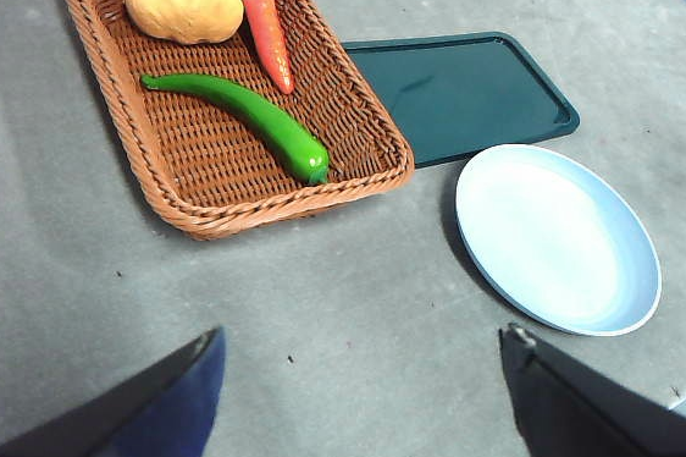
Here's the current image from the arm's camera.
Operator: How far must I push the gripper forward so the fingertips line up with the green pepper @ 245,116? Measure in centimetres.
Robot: 32.1 cm.
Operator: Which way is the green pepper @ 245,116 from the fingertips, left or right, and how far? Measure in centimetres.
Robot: 9.3 cm to the left.
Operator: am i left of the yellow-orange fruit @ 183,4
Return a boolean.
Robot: False
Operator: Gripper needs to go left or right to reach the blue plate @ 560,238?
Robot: Right.
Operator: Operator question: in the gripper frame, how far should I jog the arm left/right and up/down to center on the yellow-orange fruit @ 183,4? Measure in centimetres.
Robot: 14.2 cm to the left, 8.6 cm up.
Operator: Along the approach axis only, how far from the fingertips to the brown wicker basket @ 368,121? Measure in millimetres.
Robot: 329 mm.
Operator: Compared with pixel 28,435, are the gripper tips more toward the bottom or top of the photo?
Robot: Top.
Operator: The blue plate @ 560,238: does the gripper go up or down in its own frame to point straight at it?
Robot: Down.
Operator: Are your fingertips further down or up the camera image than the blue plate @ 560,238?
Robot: Down.
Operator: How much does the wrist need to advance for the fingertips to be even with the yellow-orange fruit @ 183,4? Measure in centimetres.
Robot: 35.8 cm.
